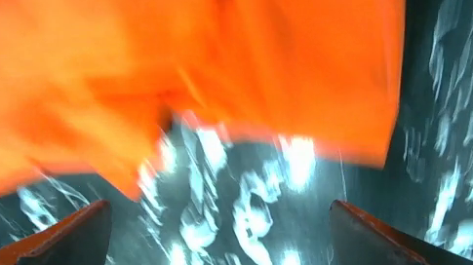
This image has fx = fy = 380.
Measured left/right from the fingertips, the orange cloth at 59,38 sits 8.8 cm to the left.
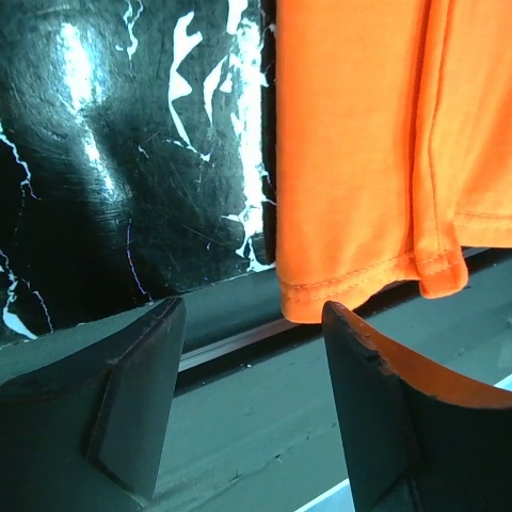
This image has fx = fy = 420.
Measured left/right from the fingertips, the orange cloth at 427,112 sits 6.4 cm to the right.
